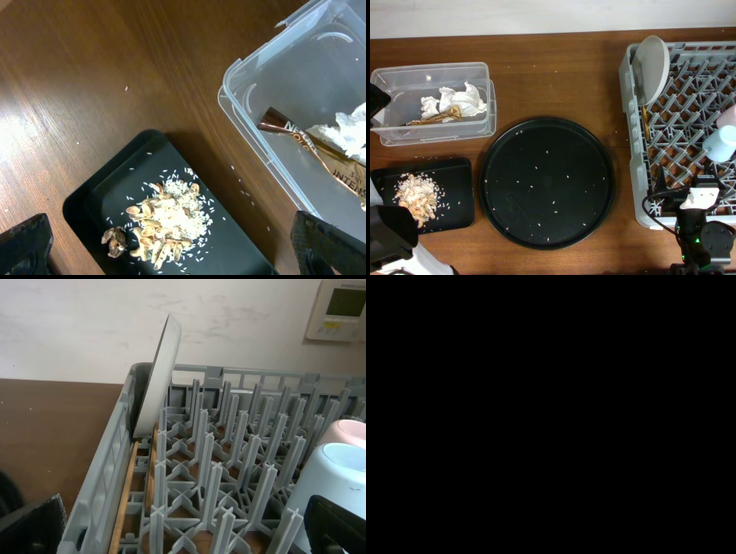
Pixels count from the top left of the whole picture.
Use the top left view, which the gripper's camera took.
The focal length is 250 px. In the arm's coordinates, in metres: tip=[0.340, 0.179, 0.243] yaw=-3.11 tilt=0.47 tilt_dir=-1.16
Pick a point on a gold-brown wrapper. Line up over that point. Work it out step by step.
Gold-brown wrapper: pixel (341, 165)
Spot straight below the gripper: (207, 159)
Error right in the picture ≈ 0.155 m
Error up in the picture ≈ 0.000 m
Picture right, in the arm's axes = (cos(yaw), sin(yaw)) = (cos(-3.11), sin(-3.11)) = (-1.000, -0.032)
Picture up, in the arm's axes = (-sin(yaw), cos(yaw)) = (0.032, -1.000)
Move = error right × picture right + error up × picture up = 0.155 × (-1.000, -0.032) + 0.000 × (0.032, -1.000) = (-0.155, -0.005) m
Goal = tip + move = (0.340, 0.179) + (-0.155, -0.005) = (0.185, 0.174) m
Distance to move = √((-0.155)² + (-0.005)²) = 0.155 m
Lined up before moving (within 0.02 m)? 0.155 ≥ 0.02, so no
